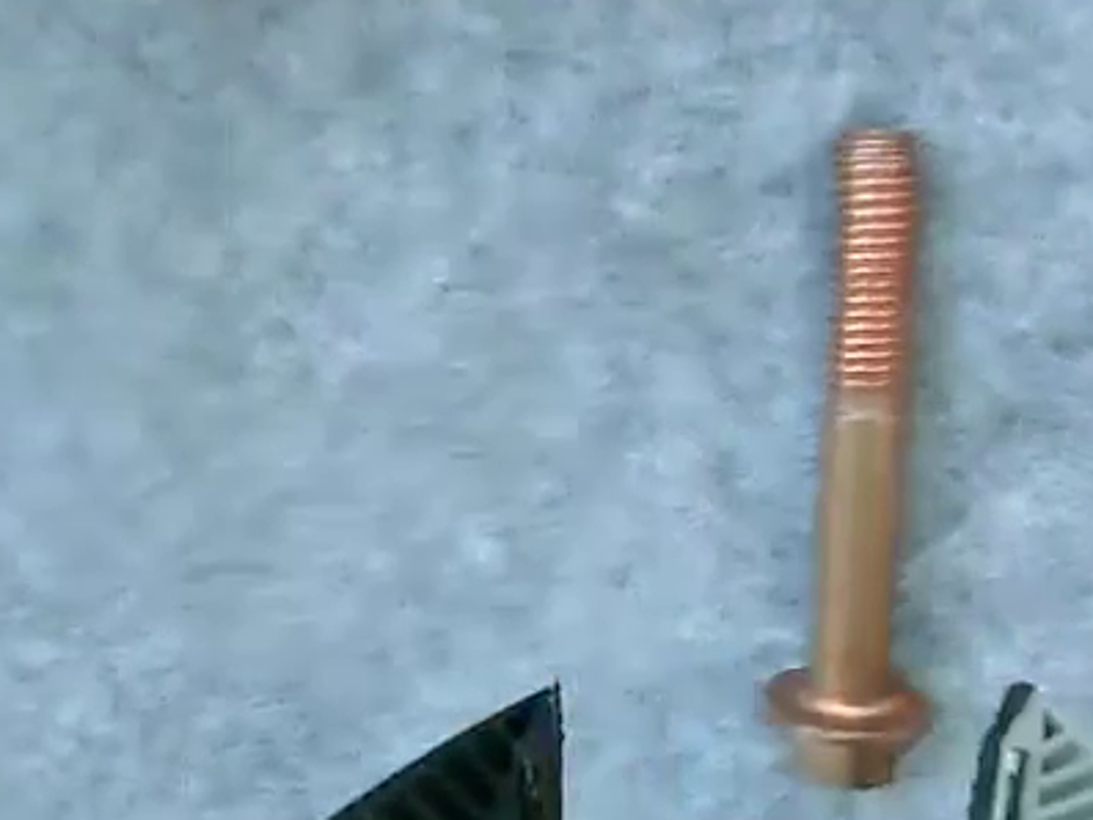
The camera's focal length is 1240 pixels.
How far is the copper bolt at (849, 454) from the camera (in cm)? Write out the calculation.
Physical span ≈ 7.5 cm
Edge pixels: (849, 133), (849, 785)
Span in pixels = 785 - 133 = 652 px
Depth = focal length × physical span / span in pixels = 1240 × 7.5 / 652 = 14.3 cm
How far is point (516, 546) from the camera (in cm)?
15.3
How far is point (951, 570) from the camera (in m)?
0.146
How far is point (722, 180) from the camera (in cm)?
13.3
